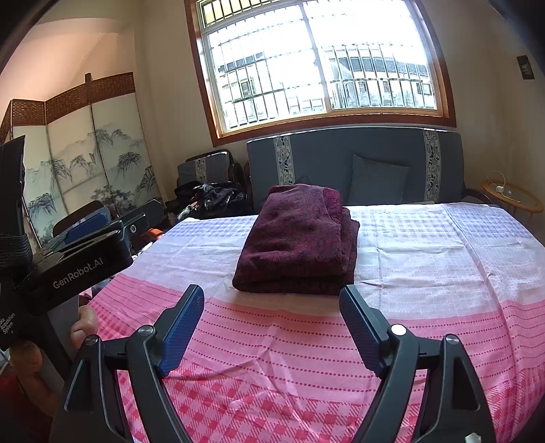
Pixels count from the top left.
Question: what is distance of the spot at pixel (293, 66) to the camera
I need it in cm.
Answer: 134 centimetres

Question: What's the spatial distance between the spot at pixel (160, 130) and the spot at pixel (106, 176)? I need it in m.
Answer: 0.69 metres

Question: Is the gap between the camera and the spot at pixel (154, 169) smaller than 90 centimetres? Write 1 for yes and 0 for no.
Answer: 0

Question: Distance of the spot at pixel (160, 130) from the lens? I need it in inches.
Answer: 67 inches

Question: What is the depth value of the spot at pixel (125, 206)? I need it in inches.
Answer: 65 inches

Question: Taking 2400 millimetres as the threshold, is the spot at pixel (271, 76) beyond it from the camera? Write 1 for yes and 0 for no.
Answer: 0

